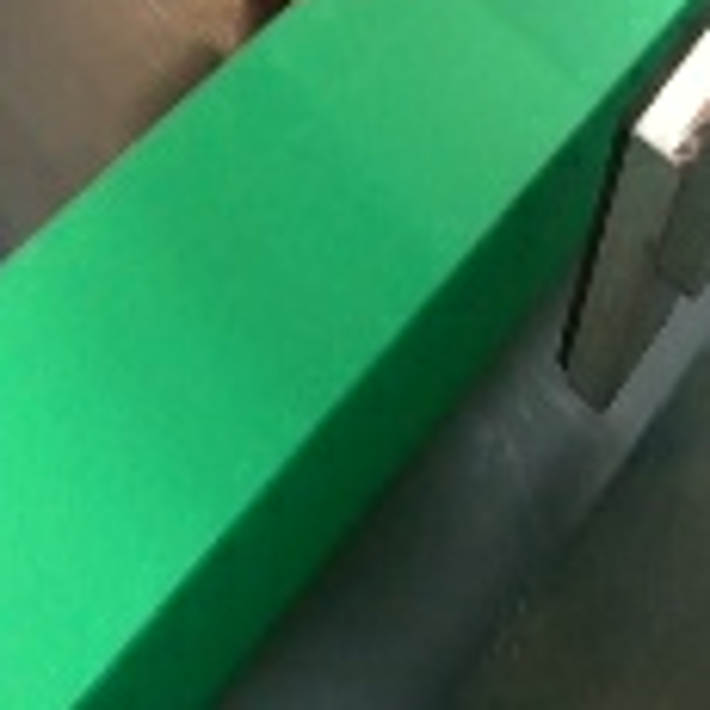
Query: What distance separates the point at (x=361, y=373) from the camera?
Result: 10.9 cm
Query: What's the camera's distance to the point at (x=509, y=447)?
Result: 14.9 cm
Query: Is distance camera to the point at (x=466, y=564) smaller than 7 cm? (Y/N)
Result: N
Query: I need to know: is the point at (x=108, y=237) over 8 cm from the camera? (Y/N)
Result: Y
